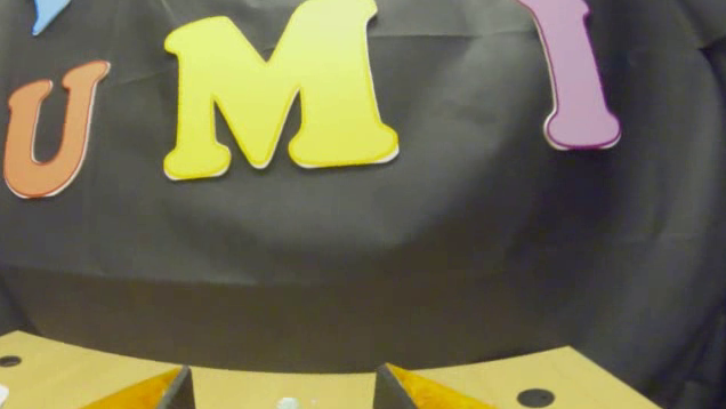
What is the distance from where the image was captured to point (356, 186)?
1.631 ft

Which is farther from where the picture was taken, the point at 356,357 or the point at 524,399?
the point at 356,357

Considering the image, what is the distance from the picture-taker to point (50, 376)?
0.357 metres

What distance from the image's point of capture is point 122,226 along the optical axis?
1.613 ft

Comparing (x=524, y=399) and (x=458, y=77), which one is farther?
(x=458, y=77)

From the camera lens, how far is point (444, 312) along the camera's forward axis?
0.503 metres

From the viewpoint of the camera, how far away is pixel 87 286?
0.479 metres

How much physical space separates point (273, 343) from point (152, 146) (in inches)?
15.91

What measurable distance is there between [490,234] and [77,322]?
2.370 feet

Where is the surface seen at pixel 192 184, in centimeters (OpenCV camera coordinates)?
(-25.5, -3.6, 50.5)

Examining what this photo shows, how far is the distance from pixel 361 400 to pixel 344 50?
1.856 ft

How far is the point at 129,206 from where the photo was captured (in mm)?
497

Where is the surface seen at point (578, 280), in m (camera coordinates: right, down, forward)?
(0.348, 0.127, 0.492)

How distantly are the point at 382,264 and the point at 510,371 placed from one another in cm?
28.8

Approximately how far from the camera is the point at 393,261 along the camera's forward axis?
494 millimetres

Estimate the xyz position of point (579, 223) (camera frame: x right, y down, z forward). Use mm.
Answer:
(333, 28, 483)

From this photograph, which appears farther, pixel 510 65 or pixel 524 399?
pixel 510 65

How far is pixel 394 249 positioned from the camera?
0.493 m

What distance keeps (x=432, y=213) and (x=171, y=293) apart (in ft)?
1.347

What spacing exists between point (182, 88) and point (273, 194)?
0.842 feet

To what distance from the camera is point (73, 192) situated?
483mm
